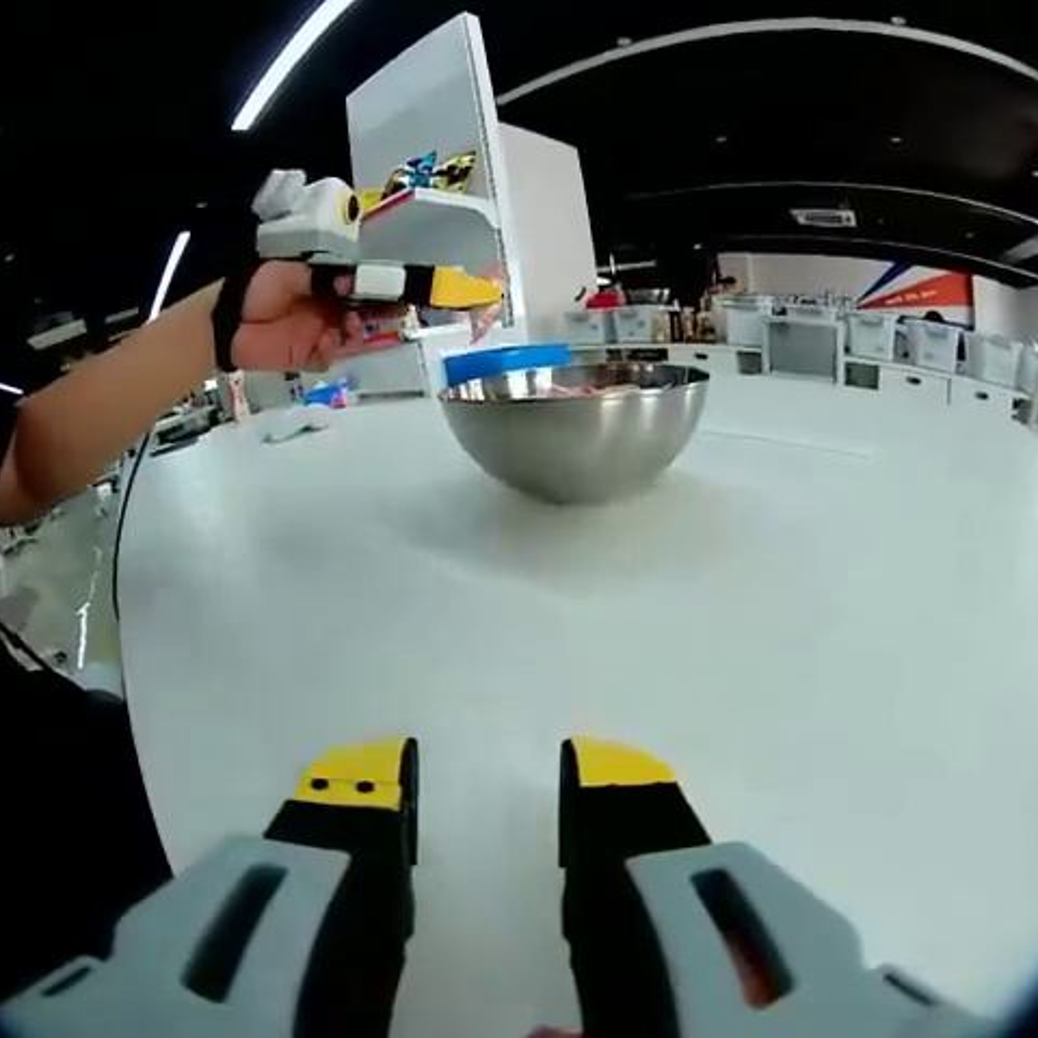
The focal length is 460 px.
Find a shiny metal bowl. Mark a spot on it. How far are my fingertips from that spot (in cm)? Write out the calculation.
Where the fingertips would meet: at (524, 706), depth: about 12.8 cm
Shiny metal bowl: at (561, 448), depth: about 25.9 cm
Forward = object depth - fingertip depth = 25.9 - 12.8 = 13.1 cm
Right of the fingertips: about 3.1 cm
Down from the fingertips: about -9.7 cm
Distance = sqrt(forward^2 + right^2 + down^2) = sqrt(13.1^2 + 3.1^2 + (-9.7)^2) = 16.6 cm
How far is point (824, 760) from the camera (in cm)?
10.4
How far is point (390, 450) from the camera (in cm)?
58.0
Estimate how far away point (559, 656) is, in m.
0.185
